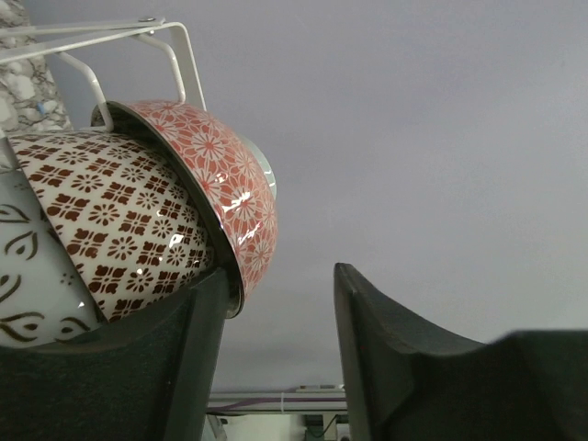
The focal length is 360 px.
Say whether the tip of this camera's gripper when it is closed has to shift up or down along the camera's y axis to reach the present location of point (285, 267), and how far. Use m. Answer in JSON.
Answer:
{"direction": "down", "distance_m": 0.047}

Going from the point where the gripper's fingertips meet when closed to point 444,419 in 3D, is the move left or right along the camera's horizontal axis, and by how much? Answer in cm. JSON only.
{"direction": "right", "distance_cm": 2.8}

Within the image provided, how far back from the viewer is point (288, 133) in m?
0.45

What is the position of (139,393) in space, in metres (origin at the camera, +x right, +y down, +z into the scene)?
(-0.030, 0.032, 0.068)

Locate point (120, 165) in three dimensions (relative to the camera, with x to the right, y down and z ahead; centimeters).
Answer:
(-6.1, -2.1, 12.5)

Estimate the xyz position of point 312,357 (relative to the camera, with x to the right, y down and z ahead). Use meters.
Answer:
(0.029, 0.251, 0.681)

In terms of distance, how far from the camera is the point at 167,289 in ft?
0.41

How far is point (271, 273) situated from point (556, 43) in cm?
45.2

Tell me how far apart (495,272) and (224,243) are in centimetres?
52.2

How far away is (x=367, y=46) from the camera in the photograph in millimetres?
388

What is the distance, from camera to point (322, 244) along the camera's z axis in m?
0.53

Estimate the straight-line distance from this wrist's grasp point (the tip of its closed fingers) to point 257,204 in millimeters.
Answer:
29

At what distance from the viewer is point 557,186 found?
0.46m

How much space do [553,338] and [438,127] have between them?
439 mm

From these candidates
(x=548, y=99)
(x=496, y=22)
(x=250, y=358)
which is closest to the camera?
(x=496, y=22)

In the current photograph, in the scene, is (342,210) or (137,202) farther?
(342,210)

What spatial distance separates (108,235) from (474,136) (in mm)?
433

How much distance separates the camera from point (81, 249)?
106mm

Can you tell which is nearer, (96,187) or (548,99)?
(96,187)

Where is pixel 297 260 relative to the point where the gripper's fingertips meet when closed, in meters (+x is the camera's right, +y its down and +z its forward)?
(0.007, 0.035, 0.403)

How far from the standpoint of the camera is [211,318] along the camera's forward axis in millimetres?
125

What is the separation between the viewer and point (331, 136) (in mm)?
445

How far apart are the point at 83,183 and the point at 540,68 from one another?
17.93 inches

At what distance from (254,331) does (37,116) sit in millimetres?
455

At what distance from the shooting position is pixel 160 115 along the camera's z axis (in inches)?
5.46

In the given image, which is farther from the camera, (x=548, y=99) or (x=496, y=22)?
(x=548, y=99)

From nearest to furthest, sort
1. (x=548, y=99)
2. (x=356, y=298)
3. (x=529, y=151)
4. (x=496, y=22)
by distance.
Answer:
1. (x=356, y=298)
2. (x=496, y=22)
3. (x=548, y=99)
4. (x=529, y=151)
